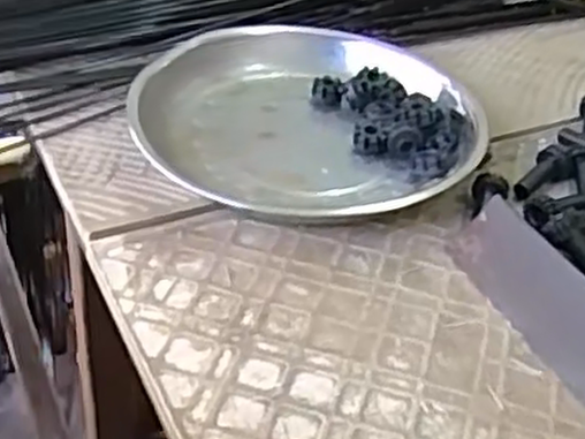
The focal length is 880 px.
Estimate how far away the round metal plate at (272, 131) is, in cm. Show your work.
Opposite edges: (127, 122), (487, 122)
True size ≈ 20.1 cm
Size in pixels = 487 - 127 = 360 px
Depth = focal length · true size / size in pixels = 880 · 20.1 / 360 = 49.1 cm
